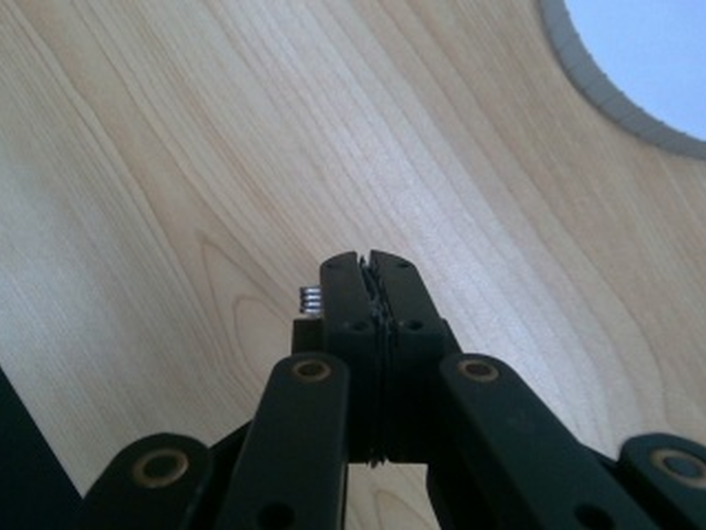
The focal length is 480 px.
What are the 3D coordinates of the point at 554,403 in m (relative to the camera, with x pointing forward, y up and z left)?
(0.209, -0.059, -0.086)

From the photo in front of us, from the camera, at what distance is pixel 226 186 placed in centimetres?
20.2

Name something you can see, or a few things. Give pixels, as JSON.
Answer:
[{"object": "small metal key ring", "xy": [309, 297]}]

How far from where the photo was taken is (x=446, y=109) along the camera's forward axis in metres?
0.211

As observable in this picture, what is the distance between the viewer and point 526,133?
0.700 feet

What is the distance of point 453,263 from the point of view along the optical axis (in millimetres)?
208

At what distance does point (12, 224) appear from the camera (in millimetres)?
195

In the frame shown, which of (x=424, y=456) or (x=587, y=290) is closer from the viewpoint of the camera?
(x=424, y=456)

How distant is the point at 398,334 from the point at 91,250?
166 mm

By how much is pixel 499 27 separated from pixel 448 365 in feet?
0.627

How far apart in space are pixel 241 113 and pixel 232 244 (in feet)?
0.185

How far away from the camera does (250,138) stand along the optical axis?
204 millimetres

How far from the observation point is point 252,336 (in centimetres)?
20.0

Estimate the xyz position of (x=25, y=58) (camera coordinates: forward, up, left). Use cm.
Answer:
(19.8, 9.0, 14.2)

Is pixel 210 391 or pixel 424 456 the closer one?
pixel 424 456

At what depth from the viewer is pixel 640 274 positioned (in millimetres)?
214

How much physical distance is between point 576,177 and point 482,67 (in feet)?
0.208
